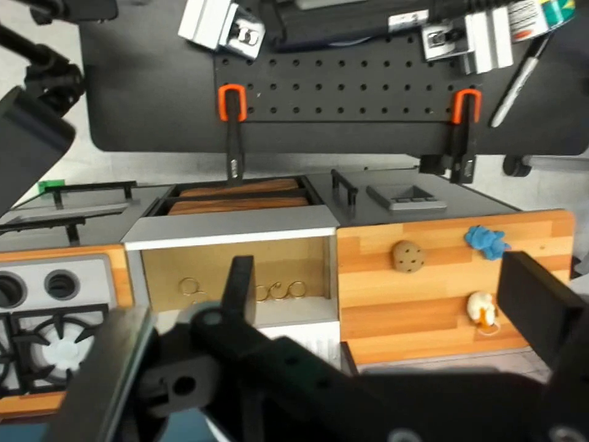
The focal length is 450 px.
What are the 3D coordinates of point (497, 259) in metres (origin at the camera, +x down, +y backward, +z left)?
(0.063, -0.717, -0.327)

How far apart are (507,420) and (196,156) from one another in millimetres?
1202

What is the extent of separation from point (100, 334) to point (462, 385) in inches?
3.21

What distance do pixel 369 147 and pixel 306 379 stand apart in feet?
1.523

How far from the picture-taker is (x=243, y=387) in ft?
0.306

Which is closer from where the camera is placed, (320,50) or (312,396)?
(312,396)

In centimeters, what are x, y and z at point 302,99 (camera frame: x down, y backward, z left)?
(-13.5, -49.9, -0.9)

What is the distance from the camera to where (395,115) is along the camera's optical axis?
509mm

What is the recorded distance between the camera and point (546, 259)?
28.52 inches

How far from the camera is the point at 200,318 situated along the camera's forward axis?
11.3cm

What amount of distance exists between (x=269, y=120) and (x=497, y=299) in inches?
15.15

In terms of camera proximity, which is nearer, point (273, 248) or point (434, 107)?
point (434, 107)

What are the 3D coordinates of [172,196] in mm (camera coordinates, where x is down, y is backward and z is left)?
(-60, -1126, 302)

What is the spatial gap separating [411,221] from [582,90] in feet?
0.938

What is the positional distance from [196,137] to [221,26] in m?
0.125

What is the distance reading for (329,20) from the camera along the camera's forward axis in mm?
437

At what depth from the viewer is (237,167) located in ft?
1.644

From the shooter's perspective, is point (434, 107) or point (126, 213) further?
point (126, 213)

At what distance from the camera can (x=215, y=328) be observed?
0.359 feet

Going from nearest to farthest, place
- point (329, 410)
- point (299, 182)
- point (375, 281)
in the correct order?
point (329, 410)
point (375, 281)
point (299, 182)

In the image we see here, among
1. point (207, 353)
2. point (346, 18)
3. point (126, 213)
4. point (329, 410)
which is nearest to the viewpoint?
point (329, 410)

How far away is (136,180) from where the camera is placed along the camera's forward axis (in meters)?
1.227

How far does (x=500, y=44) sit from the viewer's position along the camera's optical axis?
0.460 metres
